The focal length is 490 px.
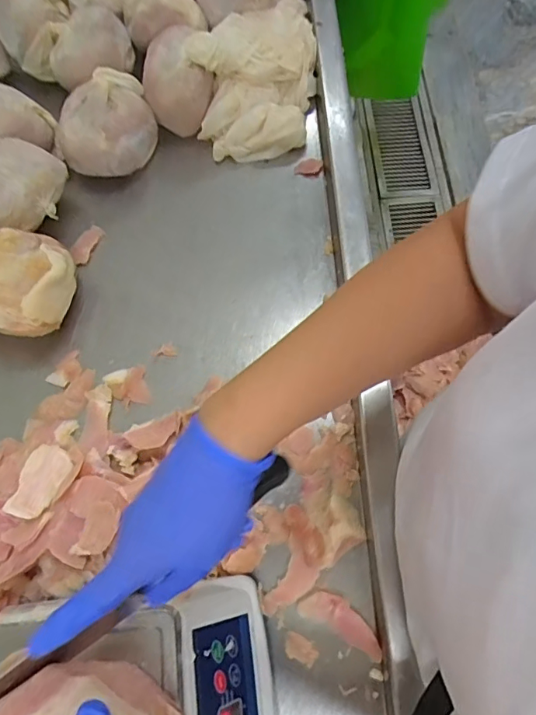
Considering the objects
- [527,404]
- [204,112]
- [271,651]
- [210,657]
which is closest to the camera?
[527,404]

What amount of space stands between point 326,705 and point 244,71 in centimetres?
78.6

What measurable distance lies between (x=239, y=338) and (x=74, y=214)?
32.2 cm

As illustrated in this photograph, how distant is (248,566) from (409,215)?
57.18 inches

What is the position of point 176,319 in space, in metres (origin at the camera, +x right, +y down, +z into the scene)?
(-0.119, -0.050, 0.643)

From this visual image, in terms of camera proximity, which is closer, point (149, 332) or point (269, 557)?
point (269, 557)

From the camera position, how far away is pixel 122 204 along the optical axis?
708mm

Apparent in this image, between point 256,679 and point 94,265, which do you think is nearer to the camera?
point 256,679

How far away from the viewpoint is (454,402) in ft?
0.939

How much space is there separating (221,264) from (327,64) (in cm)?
33.7

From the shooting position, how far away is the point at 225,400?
11.99 inches

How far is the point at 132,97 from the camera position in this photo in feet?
2.236

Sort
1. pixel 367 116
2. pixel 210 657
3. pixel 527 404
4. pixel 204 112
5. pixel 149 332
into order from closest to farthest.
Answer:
pixel 527 404
pixel 210 657
pixel 149 332
pixel 204 112
pixel 367 116

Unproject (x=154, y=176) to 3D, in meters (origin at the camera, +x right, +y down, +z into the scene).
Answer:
(-0.168, -0.267, 0.726)

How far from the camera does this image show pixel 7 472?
571 mm

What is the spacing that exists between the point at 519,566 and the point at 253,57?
0.720 metres

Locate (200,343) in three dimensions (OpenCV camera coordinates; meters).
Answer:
(-0.085, -0.018, 0.621)

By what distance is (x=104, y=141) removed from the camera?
0.662 meters

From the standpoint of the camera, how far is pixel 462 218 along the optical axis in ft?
1.032

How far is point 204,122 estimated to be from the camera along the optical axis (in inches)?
28.12

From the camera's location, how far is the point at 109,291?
0.665 m

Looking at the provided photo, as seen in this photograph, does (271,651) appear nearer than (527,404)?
No

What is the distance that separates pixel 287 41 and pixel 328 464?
58.8 centimetres
